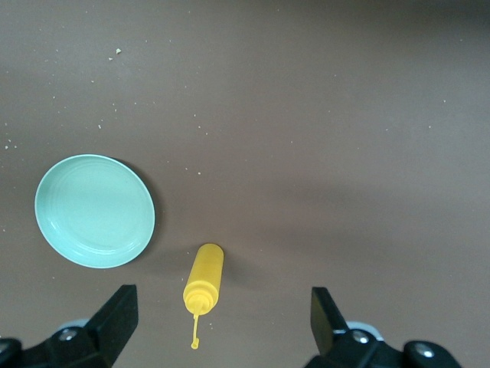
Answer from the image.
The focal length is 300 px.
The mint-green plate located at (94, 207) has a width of 19.7cm.
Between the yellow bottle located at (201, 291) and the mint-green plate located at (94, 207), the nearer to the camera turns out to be the yellow bottle.
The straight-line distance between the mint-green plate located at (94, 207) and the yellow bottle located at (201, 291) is 25.7cm.
